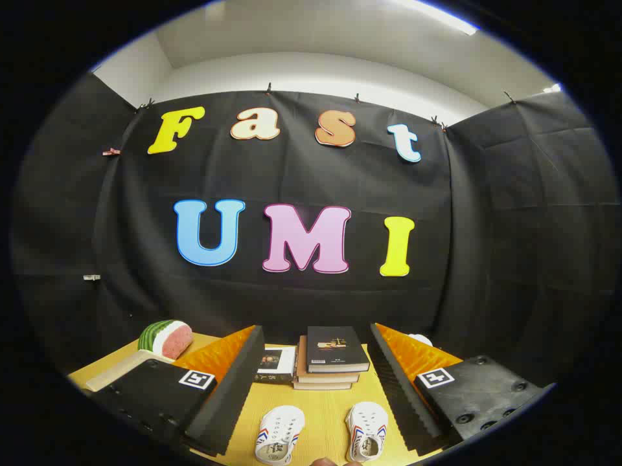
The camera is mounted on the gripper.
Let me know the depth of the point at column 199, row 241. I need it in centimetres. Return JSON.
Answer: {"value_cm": 82.9}
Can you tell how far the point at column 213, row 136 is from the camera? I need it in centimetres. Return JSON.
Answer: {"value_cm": 81.3}
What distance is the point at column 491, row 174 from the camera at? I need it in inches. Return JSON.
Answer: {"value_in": 30.8}
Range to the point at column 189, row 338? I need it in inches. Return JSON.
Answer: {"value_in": 24.0}
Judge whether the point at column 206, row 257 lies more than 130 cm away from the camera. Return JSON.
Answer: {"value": false}
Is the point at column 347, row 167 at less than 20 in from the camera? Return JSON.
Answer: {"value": false}
